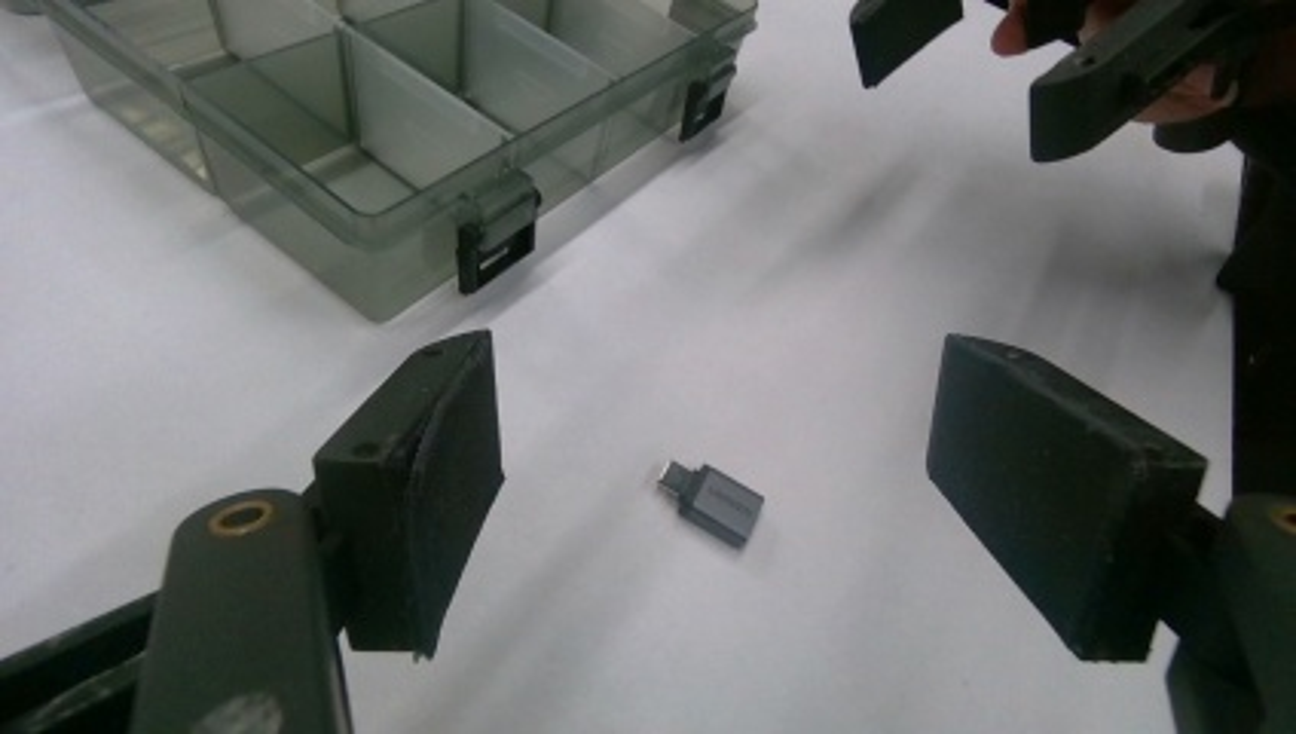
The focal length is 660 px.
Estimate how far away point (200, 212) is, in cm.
18.7
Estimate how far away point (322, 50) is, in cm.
18.4
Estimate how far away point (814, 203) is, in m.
0.26
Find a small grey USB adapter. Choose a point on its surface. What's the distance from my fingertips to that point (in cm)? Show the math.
Where the fingertips would meet: at (707, 404), depth ~ 11.2 cm
Small grey USB adapter: at (716, 503), depth ~ 16.5 cm
Ahead = object depth - fingertip depth = 16.5 - 11.2 = 5.3 cm
Right of the fingertips ~ 0.7 cm
Down from the fingertips ~ 2.8 cm
Straight-line distance = sqrt(ahead**2 + right**2 + down**2) = sqrt(5.3**2 + 0.7**2 + 2.8**2) = 6.0 cm
